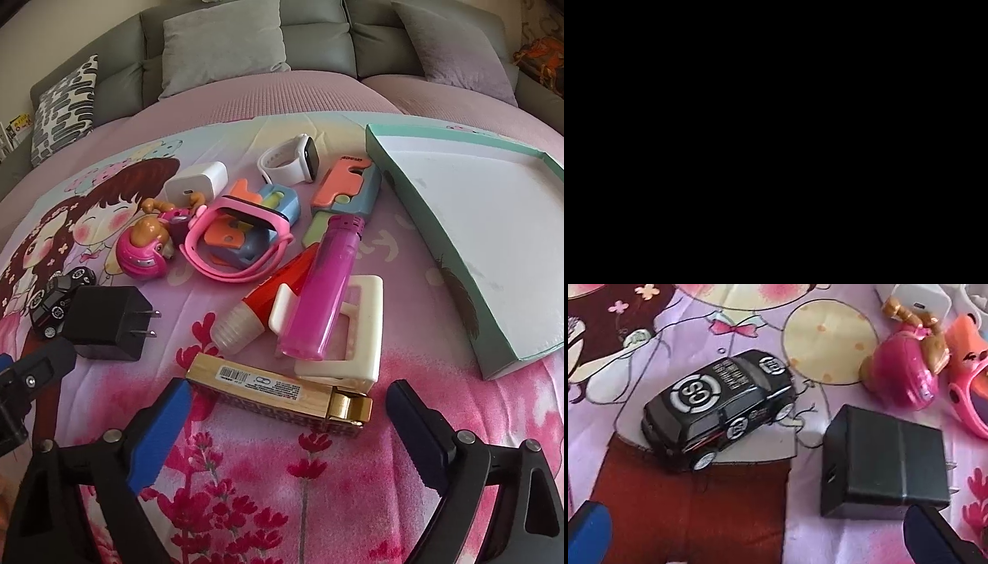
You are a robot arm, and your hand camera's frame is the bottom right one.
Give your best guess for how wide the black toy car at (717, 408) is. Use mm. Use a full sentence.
Measured across, the black toy car at (717, 408) comes to 34 millimeters.
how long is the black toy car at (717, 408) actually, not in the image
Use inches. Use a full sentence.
At full length, the black toy car at (717, 408) measures close to 2.8 inches.
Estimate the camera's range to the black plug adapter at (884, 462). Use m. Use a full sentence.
Seen from the camera, the black plug adapter at (884, 462) lies at a depth of 0.127 meters.
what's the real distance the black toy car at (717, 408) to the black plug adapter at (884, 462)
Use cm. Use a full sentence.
In the real scene, the black toy car at (717, 408) and the black plug adapter at (884, 462) are separated by 6.8 centimeters, point to point.
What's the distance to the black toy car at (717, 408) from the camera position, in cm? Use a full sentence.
The depth of the black toy car at (717, 408) is 13.3 centimeters.
